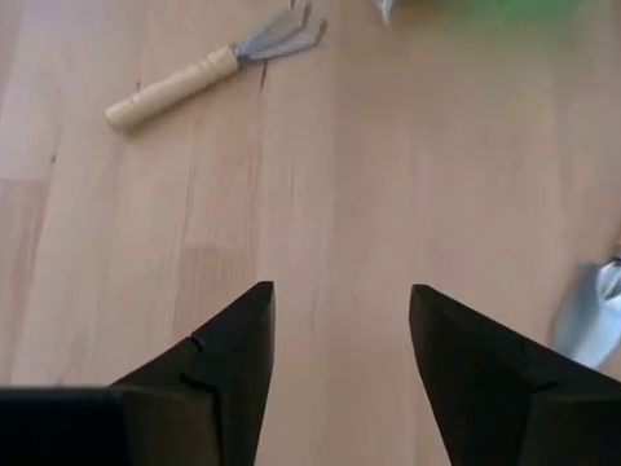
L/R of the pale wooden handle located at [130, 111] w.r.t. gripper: Left.
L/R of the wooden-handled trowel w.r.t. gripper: Right.
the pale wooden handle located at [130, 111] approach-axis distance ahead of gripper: 7.2 inches.
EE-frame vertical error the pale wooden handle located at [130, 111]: 1.3 inches up.
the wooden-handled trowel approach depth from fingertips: 4.5 inches.
